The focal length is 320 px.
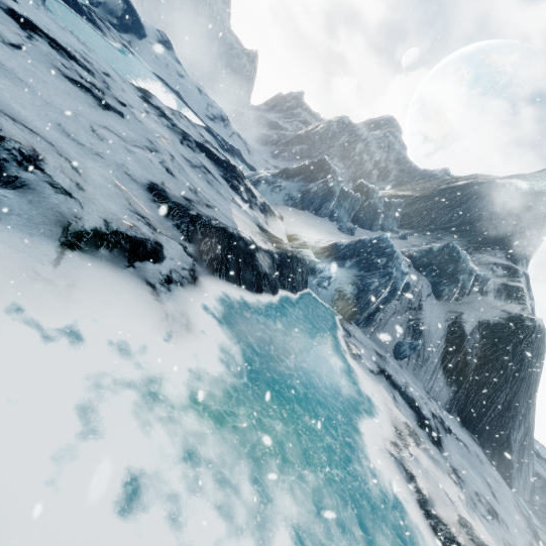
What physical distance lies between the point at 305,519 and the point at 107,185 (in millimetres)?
9230

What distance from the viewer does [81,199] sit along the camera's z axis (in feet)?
23.9

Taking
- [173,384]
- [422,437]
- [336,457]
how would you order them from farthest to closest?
1. [422,437]
2. [336,457]
3. [173,384]

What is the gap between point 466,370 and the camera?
24.5m

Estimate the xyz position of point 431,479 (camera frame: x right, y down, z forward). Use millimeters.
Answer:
(5588, 7283, 10959)

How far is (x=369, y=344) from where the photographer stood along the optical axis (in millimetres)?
19932

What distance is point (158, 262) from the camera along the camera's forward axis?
26.5ft

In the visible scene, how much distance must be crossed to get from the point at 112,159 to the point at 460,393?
26593mm

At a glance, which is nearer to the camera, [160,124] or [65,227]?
[65,227]

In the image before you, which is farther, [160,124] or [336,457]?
[160,124]

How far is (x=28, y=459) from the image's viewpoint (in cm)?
366

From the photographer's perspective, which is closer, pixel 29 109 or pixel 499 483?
pixel 29 109

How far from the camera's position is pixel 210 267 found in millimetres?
10308

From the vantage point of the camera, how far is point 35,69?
11.0 m

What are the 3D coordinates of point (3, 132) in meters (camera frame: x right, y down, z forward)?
(-5.36, -2.79, 6.74)

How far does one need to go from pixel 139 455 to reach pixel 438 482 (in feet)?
37.1

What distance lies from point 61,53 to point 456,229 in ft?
140

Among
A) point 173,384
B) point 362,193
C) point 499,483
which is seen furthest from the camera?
point 362,193

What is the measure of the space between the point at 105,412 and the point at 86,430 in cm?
39

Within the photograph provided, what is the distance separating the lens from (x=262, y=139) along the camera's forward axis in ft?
258

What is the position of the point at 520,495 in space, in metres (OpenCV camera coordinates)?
(18.53, 16.63, 23.04)

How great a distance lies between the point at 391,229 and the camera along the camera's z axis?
40.1m

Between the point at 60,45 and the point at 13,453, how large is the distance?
1591cm
